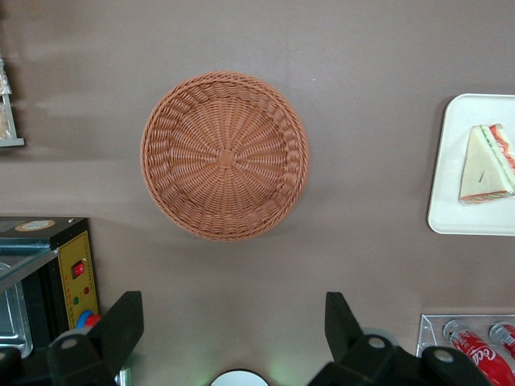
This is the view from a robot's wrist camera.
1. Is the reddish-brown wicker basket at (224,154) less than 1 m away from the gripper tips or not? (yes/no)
yes
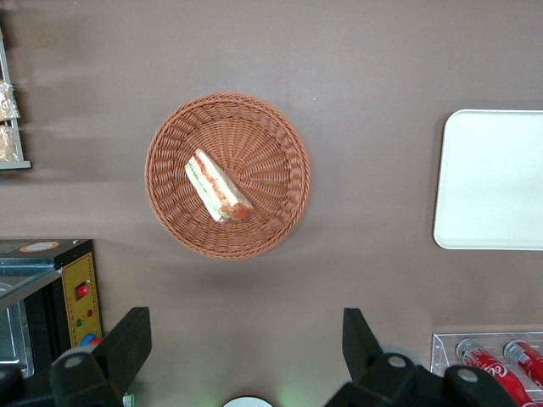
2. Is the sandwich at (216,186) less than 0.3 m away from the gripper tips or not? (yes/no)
no
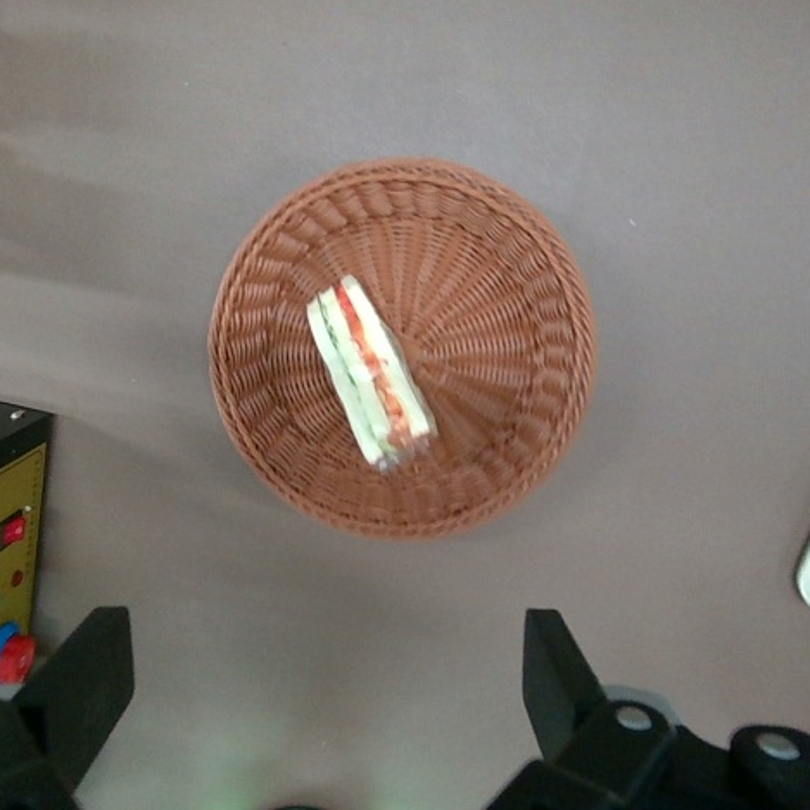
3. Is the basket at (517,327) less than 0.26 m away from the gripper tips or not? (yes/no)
no
